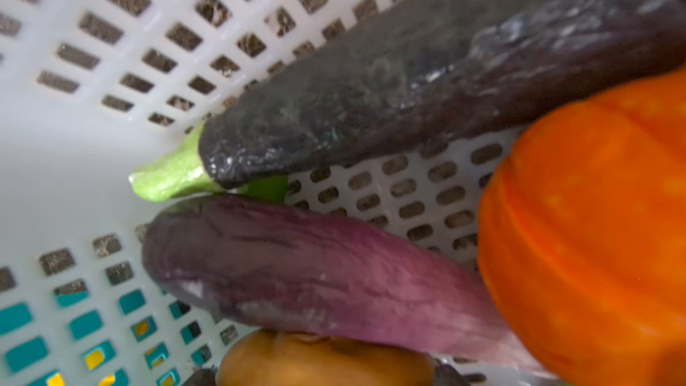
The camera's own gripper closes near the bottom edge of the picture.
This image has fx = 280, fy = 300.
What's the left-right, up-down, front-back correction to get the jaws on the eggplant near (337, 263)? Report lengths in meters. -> Right: 0.005 metres / up: 0.038 metres / forward: 0.011 metres
